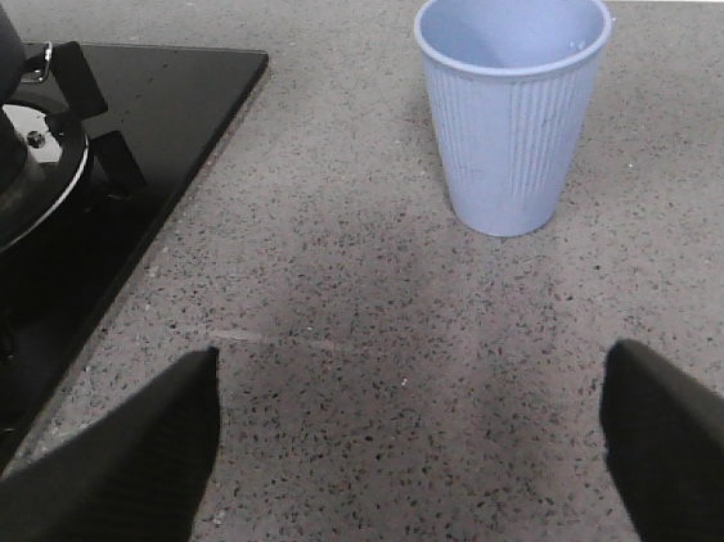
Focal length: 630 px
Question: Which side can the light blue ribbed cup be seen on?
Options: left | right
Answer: right

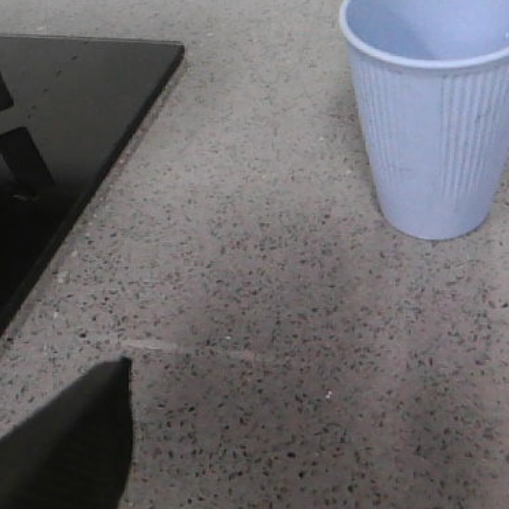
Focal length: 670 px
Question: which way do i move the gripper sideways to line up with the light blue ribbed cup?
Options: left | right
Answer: right

